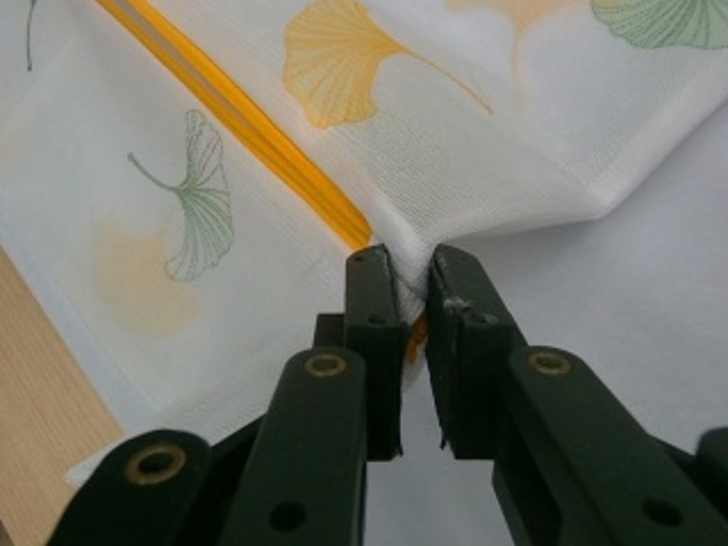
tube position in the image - no tube visible
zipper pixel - <240, 114>
